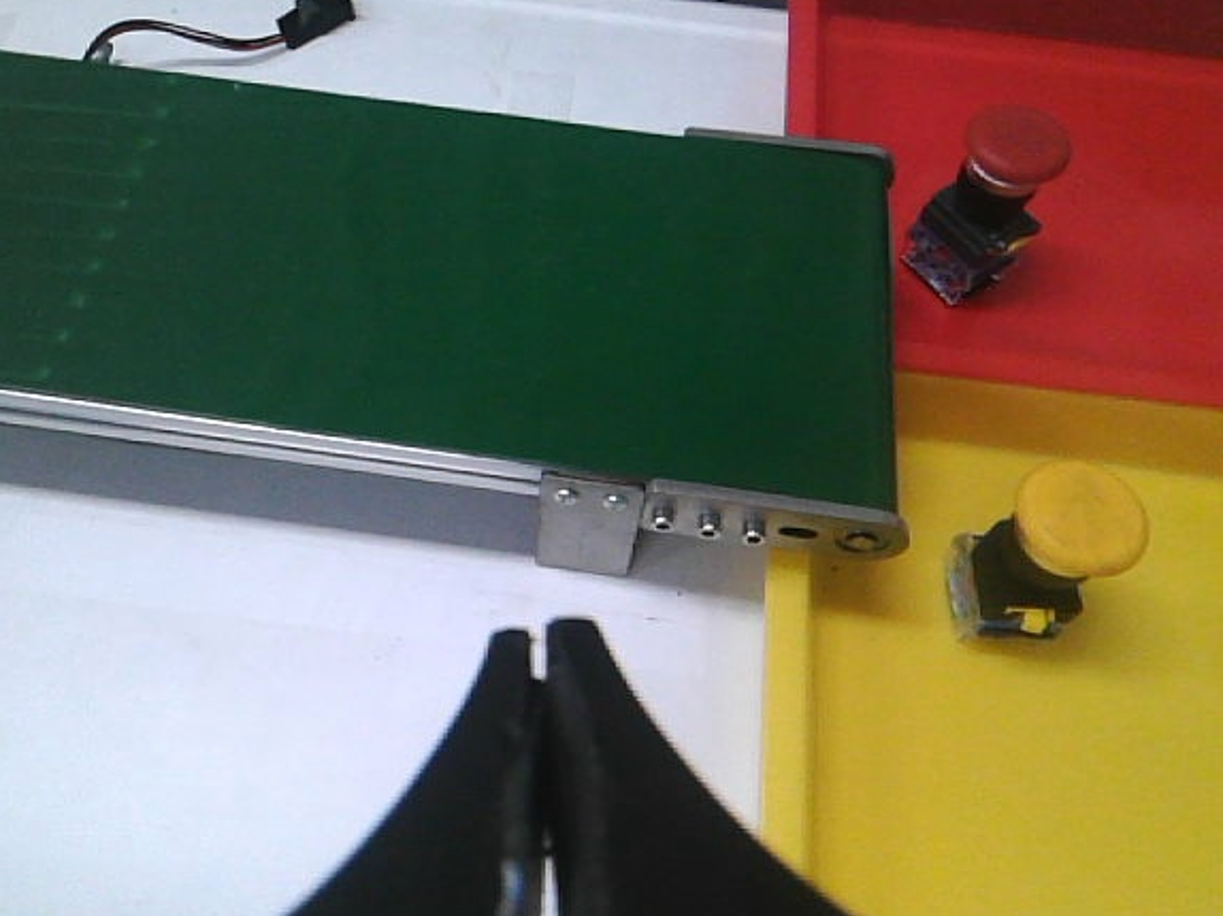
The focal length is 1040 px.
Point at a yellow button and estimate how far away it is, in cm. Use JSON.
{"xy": [1079, 518], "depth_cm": 31.2}
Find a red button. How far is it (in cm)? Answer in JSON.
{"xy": [1017, 145], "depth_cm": 38.5}
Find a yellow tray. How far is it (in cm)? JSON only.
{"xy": [1002, 797], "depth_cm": 33.8}
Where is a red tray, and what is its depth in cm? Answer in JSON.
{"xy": [912, 35], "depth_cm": 53.3}
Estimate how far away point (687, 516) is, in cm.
32.8
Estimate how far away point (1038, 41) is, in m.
0.529
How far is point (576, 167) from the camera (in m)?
0.389
